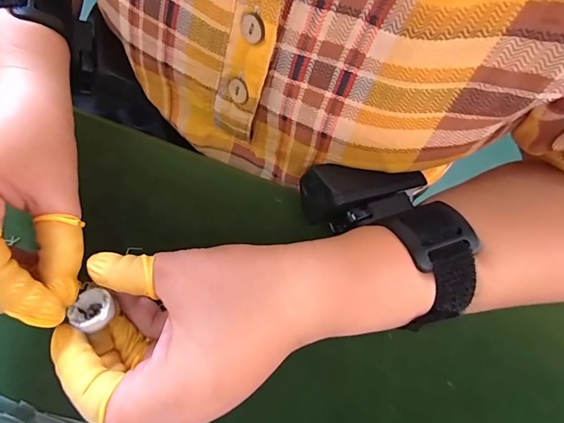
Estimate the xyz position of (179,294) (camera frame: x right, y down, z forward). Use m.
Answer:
(-0.045, 0.036, 0.167)

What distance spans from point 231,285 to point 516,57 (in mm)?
135

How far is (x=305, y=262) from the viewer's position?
0.172 metres

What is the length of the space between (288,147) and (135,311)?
0.402 feet

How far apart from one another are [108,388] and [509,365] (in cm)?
22.8

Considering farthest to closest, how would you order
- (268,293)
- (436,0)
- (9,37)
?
(9,37) → (268,293) → (436,0)

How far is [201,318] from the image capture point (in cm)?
15.9

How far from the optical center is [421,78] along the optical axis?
0.542ft

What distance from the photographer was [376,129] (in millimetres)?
190

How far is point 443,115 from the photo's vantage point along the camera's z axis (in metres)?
0.181

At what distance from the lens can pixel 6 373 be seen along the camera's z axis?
0.220m

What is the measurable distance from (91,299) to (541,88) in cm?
21.5

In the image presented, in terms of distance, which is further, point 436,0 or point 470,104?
point 470,104

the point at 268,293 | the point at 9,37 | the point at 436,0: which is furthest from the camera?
the point at 9,37

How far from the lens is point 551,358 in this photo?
0.862ft

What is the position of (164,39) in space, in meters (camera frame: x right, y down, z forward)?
(-0.061, -0.089, 0.199)

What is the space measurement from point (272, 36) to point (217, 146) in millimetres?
108

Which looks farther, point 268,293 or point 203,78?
point 203,78

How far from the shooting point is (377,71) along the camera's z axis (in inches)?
6.63

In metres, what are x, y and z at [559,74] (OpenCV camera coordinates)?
(0.096, -0.048, 0.154)

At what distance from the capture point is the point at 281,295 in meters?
0.162

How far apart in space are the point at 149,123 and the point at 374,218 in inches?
8.87

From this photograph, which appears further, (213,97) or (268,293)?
(213,97)
